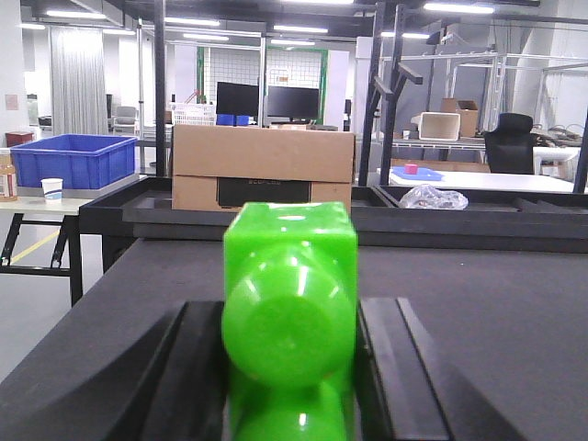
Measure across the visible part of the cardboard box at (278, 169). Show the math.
Actual span ≈ 43.8 cm
Edge pixels: (174, 167), (352, 171)
Span in the image = sqrt((352 - 174)^2 + (171 - 167)^2) = 178 px
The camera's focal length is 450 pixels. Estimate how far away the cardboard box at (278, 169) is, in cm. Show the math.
Depth = focal length * actual span / span in the image = 450 * 43.8 / 178 = 110.7 cm
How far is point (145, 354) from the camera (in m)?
0.087
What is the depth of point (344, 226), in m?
0.103
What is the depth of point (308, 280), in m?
0.087
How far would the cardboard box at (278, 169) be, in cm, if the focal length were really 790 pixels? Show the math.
Depth = focal length * actual span / span in the image = 790 * 43.8 / 178 = 194.4 cm
